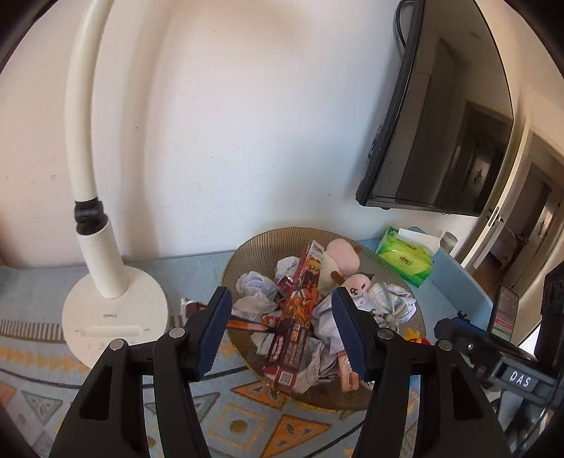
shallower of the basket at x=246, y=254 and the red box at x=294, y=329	The red box.
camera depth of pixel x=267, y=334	0.180 m.
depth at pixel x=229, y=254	0.341 m.
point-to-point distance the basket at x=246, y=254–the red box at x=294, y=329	0.117 m.
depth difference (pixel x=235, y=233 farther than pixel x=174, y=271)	0.046 m.
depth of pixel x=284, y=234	0.313 m.
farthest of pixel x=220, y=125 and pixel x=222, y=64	Pixel x=220, y=125.
